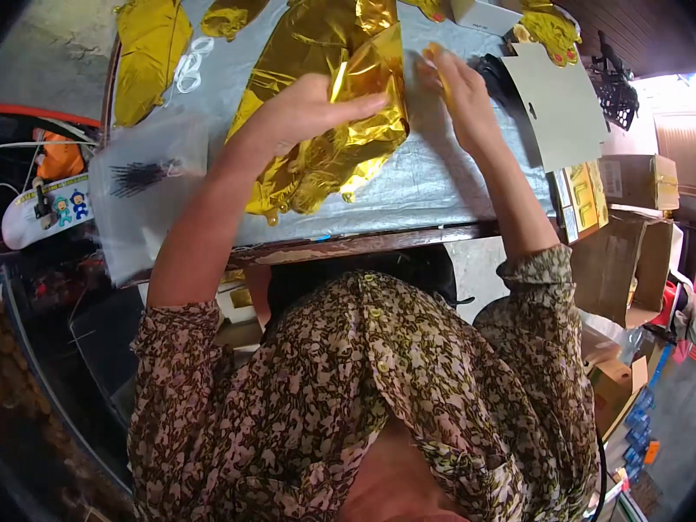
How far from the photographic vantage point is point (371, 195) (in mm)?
341

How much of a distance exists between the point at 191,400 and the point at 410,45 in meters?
0.49

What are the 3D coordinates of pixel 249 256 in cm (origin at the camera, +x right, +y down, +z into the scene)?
(-13.0, -0.5, 33.9)

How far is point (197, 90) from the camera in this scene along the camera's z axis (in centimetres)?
29.4

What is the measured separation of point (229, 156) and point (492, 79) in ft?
1.27

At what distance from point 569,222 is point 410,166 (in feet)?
0.96

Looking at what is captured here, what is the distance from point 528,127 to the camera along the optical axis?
0.32m

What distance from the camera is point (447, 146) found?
1.078 feet

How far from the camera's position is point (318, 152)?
0.28m

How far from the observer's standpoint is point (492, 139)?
226 mm

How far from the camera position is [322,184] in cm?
32.2

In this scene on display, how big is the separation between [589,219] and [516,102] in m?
0.24

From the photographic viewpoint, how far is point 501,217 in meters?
0.29

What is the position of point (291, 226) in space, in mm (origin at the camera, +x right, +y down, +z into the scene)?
(-73, -44, 340)

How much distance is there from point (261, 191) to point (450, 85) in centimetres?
26.5

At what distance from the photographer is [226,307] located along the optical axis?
1016 millimetres

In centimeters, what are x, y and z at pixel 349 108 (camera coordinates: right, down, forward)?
(0.2, -14.1, 22.0)

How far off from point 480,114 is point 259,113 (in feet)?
0.71
